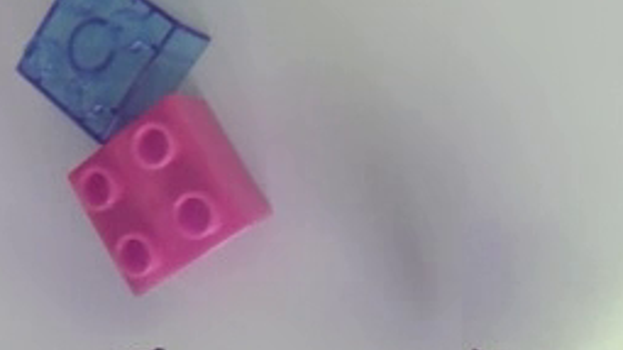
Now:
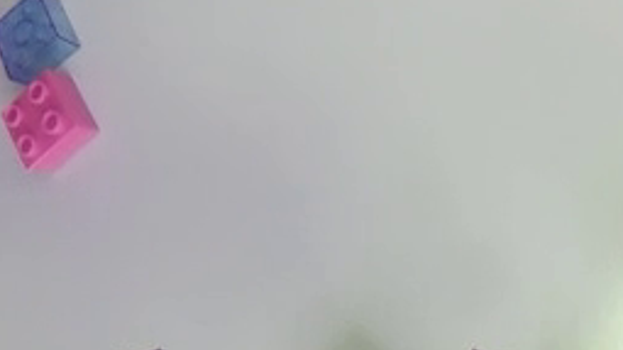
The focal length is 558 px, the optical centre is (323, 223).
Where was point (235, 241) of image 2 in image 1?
[360, 306]
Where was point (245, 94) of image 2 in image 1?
[419, 56]
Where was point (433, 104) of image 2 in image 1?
out of view
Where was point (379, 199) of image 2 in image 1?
[605, 280]
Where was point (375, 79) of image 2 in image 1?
out of view
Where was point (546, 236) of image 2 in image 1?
out of view
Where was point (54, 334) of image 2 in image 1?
out of view
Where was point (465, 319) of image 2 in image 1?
out of view
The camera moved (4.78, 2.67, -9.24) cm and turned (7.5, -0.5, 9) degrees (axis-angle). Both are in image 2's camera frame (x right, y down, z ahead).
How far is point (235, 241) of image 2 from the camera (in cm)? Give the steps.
Same point in image 1: (360, 306)
Lens distortion: small
Without the rotation = (360, 306) rotated by (-7.5, 0.5, -9) degrees = (385, 375)
Disparity in x = 385 − 235 = 150 px
Pixels from centre = 385 − 323 = 62 px
Depth = (focal length × move right − pixels from centre × move ahead) / disparity = (558 × 4.78 − 62 × (-9.24)) / 150 = (2667.24 − (-572.88)) / 150 = 3240.12 / 150 = 21.6 cm
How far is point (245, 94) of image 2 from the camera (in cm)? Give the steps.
Same point in image 1: (419, 56)
Lens distortion: too large to triangulate
Estimated depth ≈ 21.3 cm
